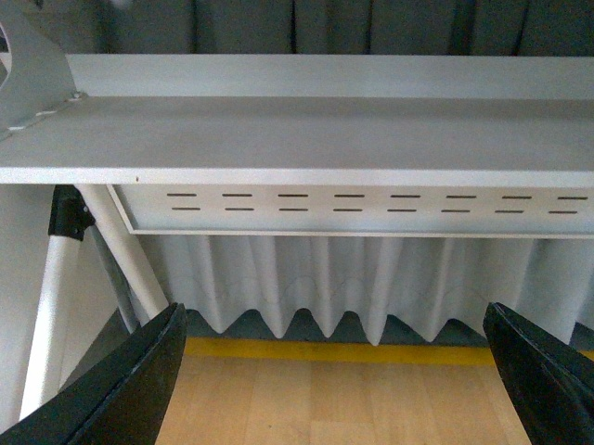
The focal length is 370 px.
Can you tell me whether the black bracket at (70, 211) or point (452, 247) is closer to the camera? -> It's the black bracket at (70, 211).
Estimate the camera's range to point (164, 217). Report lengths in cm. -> The camera is 59.7 cm from point (164, 217).
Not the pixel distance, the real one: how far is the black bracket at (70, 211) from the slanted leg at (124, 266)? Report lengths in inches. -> approx 4.5 in
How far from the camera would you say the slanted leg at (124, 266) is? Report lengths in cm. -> Somewhere near 58.1 cm.
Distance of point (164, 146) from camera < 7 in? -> No
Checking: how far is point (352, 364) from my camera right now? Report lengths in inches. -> It's about 30.8 in away.
